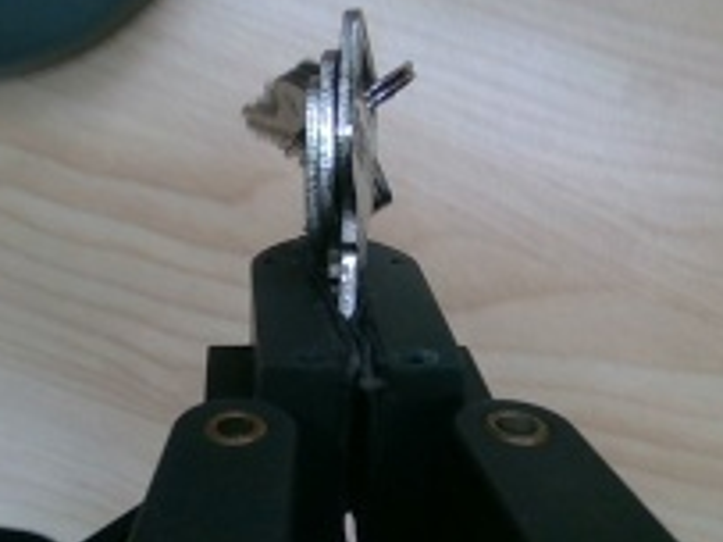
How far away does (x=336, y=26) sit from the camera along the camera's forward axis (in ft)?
0.742

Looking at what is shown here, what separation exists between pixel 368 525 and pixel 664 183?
0.639 ft

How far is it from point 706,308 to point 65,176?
20.0 cm

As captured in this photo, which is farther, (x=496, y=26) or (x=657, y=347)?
(x=657, y=347)

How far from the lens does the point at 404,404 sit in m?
0.082

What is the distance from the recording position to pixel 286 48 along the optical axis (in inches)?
8.85

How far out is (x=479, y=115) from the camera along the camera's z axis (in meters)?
0.236

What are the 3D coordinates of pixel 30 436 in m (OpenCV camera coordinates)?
(-0.101, 0.051, 0.227)

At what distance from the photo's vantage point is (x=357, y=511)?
3.34 inches

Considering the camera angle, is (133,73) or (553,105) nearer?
(133,73)

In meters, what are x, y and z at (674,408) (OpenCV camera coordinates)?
(0.097, 0.043, 0.257)

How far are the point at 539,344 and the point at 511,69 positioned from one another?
84 mm

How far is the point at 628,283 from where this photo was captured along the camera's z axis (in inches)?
9.84

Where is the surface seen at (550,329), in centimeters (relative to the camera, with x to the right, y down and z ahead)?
(5.7, 1.8, 24.8)

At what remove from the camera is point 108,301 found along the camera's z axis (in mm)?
226

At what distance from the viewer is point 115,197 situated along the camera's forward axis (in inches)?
8.75

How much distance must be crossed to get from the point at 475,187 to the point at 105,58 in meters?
0.116

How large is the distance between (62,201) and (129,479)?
0.088m

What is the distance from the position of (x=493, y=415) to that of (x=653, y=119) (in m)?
0.190

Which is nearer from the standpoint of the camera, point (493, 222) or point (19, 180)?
point (19, 180)

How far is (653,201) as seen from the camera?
0.248 metres
